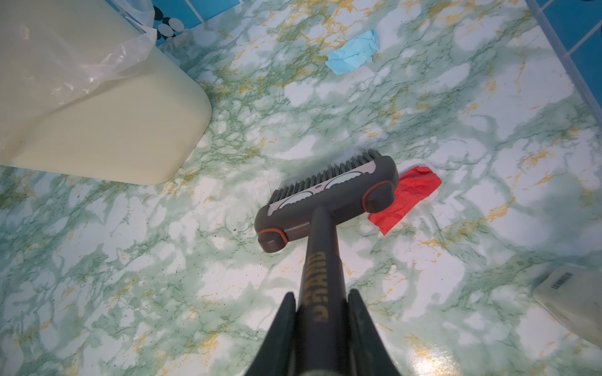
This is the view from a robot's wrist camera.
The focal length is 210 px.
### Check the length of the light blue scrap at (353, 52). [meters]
0.073 m.

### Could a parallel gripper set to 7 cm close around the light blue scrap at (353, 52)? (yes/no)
Yes.

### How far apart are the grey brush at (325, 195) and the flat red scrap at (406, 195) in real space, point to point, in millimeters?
121 mm.

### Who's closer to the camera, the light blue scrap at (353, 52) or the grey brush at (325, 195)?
The grey brush.

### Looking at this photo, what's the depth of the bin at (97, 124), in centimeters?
23.0 cm.

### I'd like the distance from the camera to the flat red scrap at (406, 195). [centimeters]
24.5 cm.

